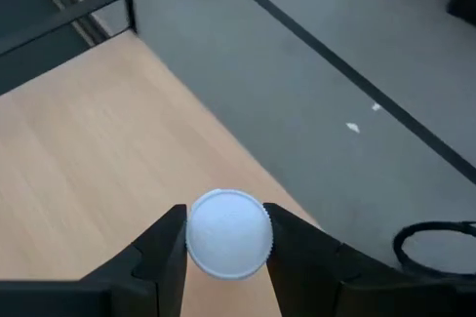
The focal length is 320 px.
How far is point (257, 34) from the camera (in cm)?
163.8
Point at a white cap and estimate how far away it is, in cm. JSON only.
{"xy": [228, 222], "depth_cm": 9.3}
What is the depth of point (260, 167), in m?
0.179
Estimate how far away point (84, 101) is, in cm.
19.6
